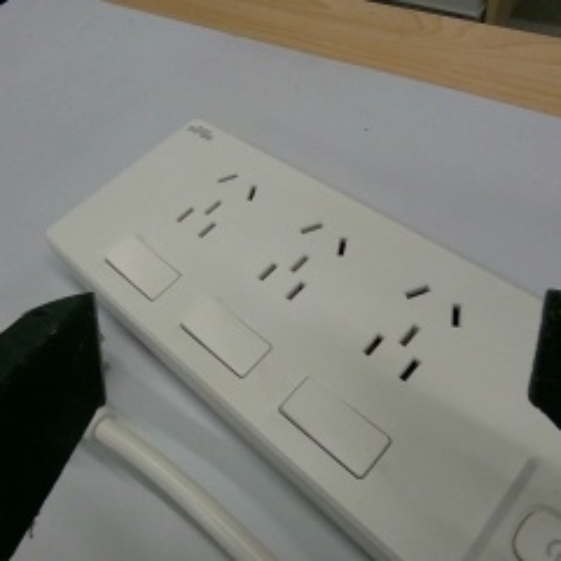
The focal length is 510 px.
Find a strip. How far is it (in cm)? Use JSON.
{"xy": [305, 316], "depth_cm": 16.0}
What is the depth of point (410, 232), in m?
0.172
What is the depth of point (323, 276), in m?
0.167
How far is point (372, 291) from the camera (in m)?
0.161
